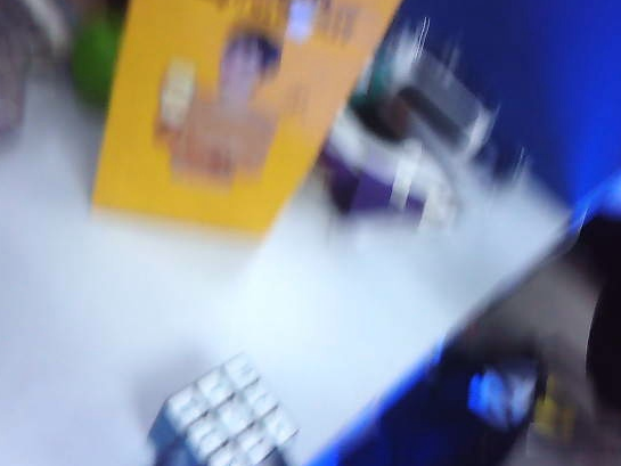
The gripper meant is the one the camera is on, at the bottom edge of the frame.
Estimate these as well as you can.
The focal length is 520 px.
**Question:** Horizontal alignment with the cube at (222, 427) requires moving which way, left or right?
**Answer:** left

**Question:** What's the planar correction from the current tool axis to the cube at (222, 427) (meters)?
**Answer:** 0.021 left, 0.148 down

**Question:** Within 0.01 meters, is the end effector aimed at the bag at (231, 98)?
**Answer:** nope

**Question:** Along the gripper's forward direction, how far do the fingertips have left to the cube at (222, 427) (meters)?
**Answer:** 0.138

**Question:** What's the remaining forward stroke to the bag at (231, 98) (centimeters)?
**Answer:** 28.6

